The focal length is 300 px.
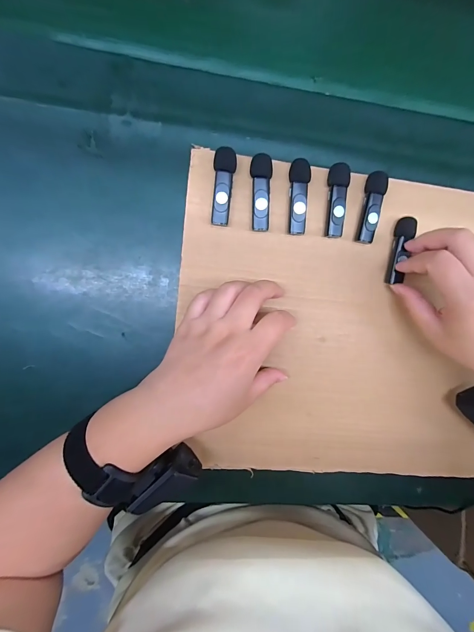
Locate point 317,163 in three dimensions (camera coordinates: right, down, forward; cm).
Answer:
(7.6, -14.3, 28.4)

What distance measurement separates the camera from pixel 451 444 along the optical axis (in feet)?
1.058

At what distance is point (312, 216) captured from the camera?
29.2 cm

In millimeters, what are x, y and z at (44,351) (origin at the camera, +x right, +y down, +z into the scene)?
(-177, 33, 288)

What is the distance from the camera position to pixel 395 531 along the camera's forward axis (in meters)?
1.075

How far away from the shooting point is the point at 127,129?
271 mm

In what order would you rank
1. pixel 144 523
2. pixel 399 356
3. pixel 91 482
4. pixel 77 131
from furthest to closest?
1. pixel 144 523
2. pixel 399 356
3. pixel 77 131
4. pixel 91 482

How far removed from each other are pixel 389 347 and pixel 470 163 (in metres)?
0.203

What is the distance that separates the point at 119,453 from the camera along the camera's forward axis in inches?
8.81

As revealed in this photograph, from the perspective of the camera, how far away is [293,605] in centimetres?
21.2

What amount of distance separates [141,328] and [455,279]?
267mm

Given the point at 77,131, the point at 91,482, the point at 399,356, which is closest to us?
the point at 91,482

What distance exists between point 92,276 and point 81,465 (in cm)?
15.6

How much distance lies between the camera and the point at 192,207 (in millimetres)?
280

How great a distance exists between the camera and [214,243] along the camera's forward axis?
28.2cm

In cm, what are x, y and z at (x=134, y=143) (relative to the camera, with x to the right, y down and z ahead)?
(-9.0, -15.1, 27.3)

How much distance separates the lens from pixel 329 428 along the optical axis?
313 millimetres

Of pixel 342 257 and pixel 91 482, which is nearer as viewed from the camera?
pixel 91 482

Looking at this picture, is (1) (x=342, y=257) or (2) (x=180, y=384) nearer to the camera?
(2) (x=180, y=384)

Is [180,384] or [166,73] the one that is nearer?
[180,384]

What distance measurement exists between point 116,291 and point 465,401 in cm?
35.3

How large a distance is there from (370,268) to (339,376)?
0.112 meters

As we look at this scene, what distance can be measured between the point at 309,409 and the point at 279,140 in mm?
261
